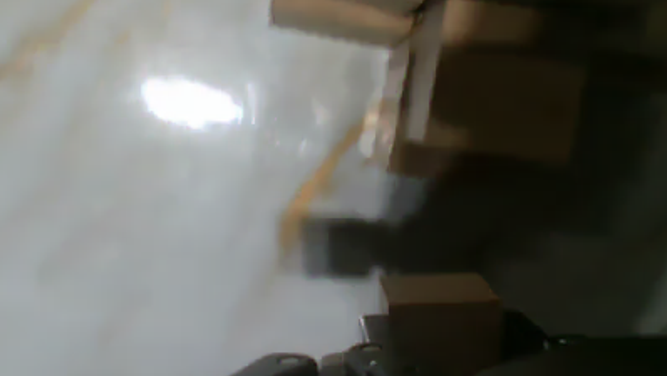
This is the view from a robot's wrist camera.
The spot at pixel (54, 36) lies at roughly 34.6 cm from the camera.
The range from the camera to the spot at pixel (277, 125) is 35.9 cm.
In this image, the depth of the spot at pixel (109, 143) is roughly 35.4 cm.
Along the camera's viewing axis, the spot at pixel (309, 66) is 35.7 cm out.
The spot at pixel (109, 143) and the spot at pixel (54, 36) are 5.5 cm apart.
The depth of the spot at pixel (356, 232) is 36.7 cm.
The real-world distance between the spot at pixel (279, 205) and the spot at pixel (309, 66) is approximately 6.8 cm.
